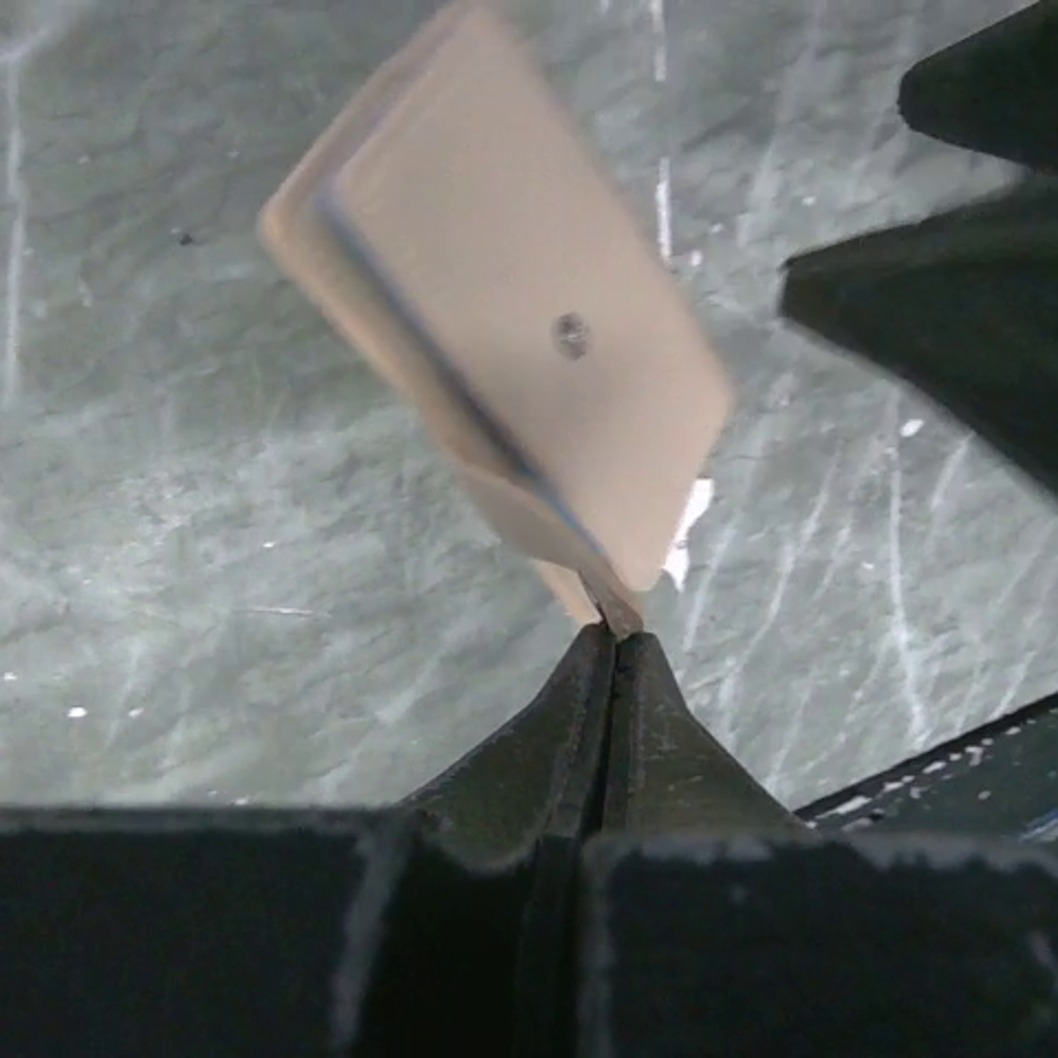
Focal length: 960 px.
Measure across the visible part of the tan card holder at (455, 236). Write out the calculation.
True span ≈ 10.2 cm
Edge pixels: (355, 97), (684, 503)
Span in the image = √((684 − 355)² + (503 − 97)²) = 523 px
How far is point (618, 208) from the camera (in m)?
0.20
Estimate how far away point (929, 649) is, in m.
0.34
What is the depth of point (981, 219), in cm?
14.0
